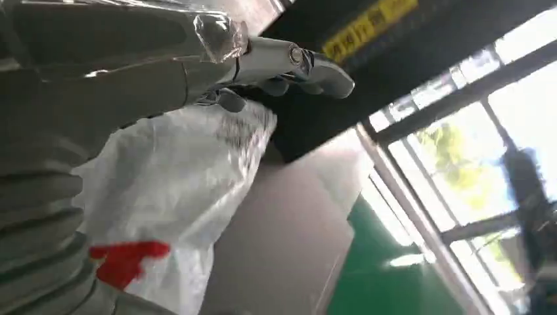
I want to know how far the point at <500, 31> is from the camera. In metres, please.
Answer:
0.227 metres
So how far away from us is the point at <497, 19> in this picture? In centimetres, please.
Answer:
22.5 centimetres
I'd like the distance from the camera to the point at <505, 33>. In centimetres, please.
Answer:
22.5 centimetres
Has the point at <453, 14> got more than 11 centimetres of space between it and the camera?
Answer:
yes
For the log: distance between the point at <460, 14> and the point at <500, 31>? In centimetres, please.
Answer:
3.4 centimetres
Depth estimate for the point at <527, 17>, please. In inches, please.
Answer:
8.5 inches
